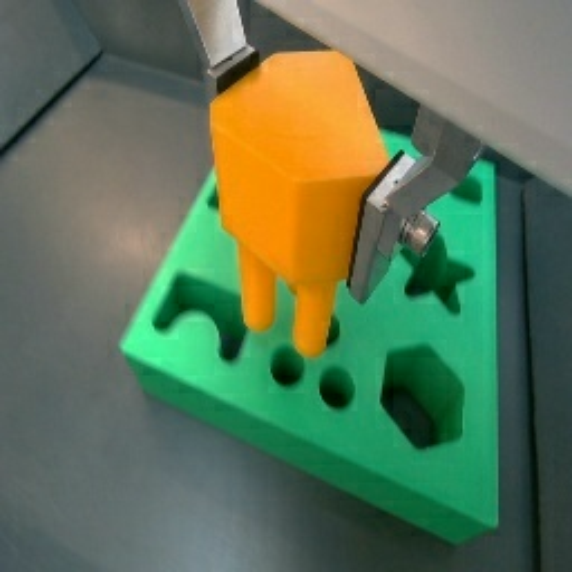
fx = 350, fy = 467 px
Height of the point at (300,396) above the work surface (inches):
1.9
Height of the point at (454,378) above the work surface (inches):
1.8
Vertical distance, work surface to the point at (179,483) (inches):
0.0
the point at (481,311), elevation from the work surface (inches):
1.9
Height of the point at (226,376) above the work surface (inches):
1.9
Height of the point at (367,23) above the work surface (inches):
8.3
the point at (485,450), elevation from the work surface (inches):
1.9
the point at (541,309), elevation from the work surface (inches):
0.6
